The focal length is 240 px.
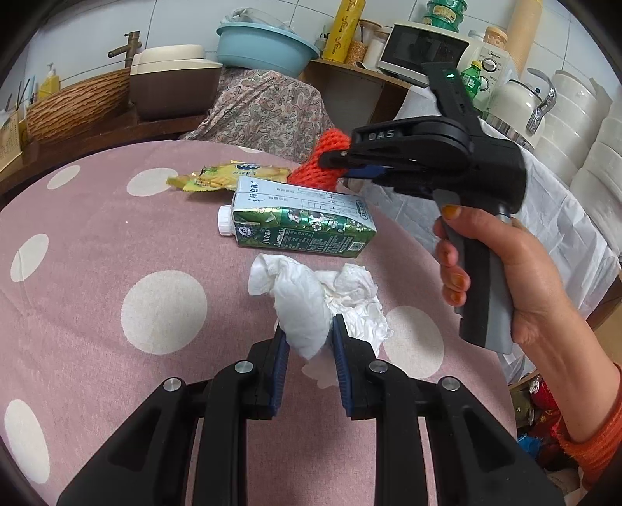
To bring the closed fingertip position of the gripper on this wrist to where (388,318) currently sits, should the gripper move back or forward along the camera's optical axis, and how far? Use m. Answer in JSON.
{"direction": "forward", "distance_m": 0.063}

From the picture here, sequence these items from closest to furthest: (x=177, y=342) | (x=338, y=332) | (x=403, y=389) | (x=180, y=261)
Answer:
1. (x=403, y=389)
2. (x=338, y=332)
3. (x=177, y=342)
4. (x=180, y=261)

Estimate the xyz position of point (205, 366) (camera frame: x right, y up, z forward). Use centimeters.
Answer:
(-6.7, -6.6, 12.9)

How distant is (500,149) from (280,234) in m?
0.17

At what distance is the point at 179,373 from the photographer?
12.0 cm

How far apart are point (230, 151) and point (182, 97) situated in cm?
26.6

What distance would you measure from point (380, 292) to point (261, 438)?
157 millimetres

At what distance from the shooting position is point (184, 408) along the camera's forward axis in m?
0.06

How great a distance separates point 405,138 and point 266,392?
0.459ft

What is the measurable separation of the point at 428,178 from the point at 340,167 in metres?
0.09

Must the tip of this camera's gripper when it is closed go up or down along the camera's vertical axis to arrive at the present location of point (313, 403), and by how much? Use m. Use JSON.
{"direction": "down", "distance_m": 0.054}

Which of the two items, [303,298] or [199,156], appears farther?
[199,156]

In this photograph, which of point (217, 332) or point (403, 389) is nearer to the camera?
point (403, 389)

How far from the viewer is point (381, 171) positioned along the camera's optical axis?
197 mm

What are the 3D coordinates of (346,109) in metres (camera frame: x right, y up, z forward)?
(0.158, 0.694, 0.932)

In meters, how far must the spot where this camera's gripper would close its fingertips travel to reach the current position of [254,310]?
0.06

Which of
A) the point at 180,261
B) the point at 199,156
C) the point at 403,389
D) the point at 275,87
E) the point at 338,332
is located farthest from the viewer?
the point at 275,87

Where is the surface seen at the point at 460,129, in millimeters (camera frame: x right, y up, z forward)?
(81, 73, 98)

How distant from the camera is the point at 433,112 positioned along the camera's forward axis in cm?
47.2

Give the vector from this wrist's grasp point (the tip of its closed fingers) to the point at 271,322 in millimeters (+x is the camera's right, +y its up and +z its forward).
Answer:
(-29, -9, 34)

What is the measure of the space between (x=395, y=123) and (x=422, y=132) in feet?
0.06

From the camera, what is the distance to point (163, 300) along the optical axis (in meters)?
0.15

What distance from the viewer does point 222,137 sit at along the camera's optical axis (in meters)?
0.52

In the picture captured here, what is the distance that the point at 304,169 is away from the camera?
0.22 meters

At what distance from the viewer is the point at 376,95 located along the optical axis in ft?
2.56

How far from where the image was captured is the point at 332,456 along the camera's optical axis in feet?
0.36

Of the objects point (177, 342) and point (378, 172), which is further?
point (378, 172)
